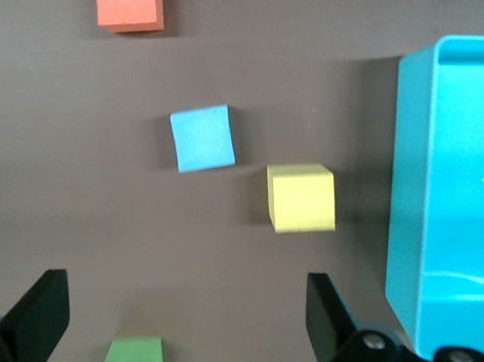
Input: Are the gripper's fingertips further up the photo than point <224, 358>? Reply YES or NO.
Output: YES.
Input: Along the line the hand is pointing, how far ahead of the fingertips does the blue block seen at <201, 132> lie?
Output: About 0.263 m along the axis.
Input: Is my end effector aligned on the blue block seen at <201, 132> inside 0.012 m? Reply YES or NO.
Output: NO.
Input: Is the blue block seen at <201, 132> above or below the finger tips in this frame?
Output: In the frame, the blue block seen at <201, 132> is above the finger tips.
